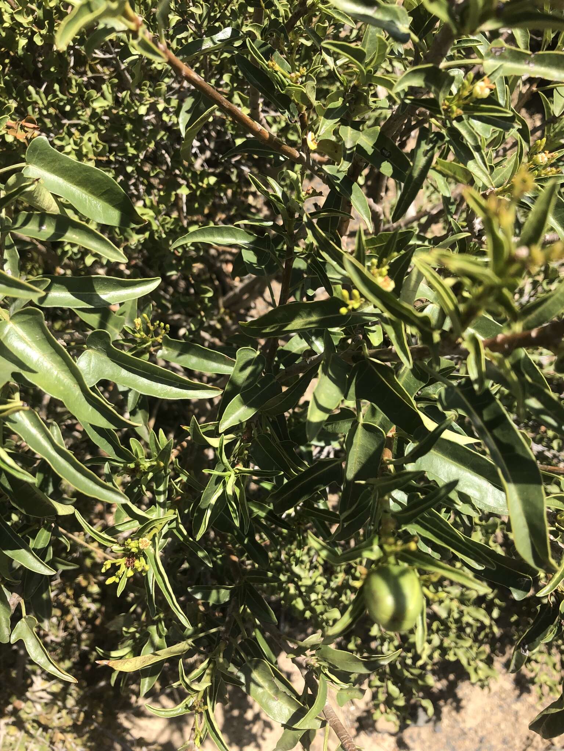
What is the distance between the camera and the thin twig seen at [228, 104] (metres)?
0.265

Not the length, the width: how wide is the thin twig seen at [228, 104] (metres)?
0.005

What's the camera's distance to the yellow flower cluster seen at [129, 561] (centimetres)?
29.9

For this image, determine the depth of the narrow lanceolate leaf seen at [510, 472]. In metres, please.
0.207

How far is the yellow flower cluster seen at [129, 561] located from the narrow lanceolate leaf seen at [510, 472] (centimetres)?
17.4

